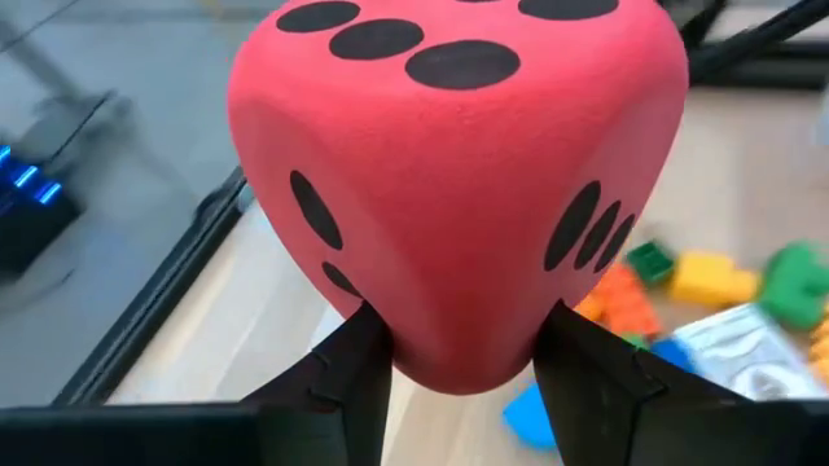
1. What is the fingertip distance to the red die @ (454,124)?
65 mm
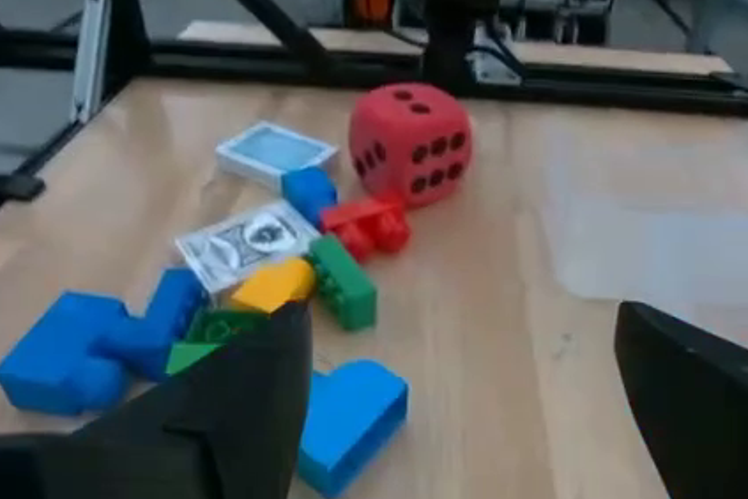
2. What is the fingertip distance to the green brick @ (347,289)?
263 mm
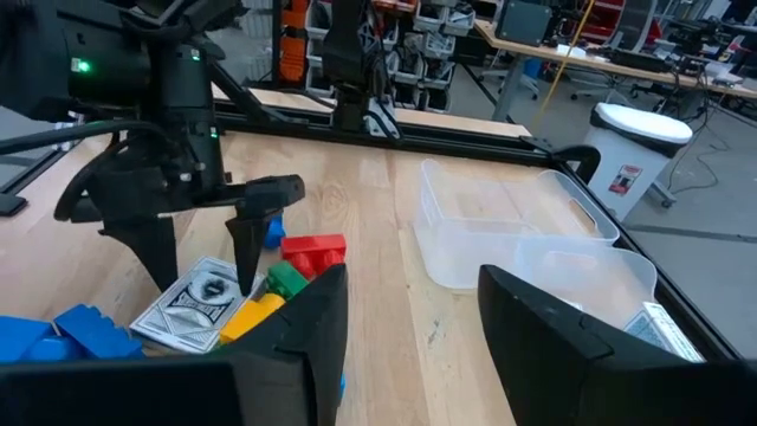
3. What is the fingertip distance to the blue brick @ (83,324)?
284 mm
